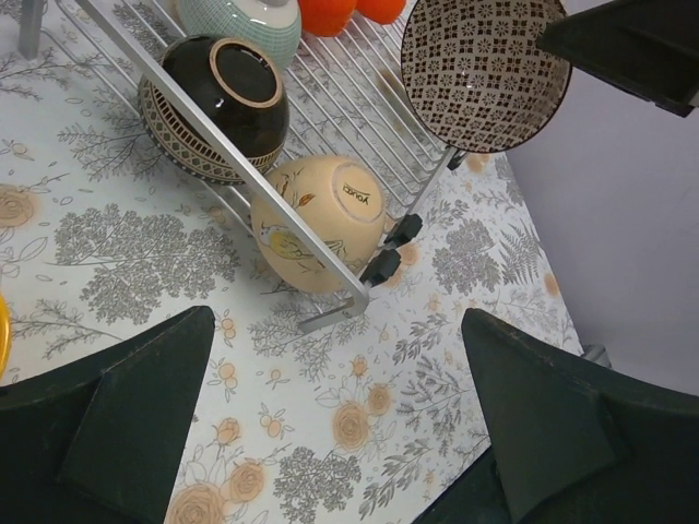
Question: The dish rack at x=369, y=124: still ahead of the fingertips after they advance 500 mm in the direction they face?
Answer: no

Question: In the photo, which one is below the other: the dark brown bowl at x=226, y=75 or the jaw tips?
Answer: the jaw tips

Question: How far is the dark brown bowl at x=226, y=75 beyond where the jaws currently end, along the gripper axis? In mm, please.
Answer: approximately 190 mm

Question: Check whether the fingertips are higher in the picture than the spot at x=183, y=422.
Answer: yes

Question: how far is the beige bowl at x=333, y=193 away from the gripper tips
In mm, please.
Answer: approximately 165 mm

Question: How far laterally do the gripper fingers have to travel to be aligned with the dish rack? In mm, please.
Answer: right 34 mm

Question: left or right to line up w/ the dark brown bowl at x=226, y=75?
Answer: left

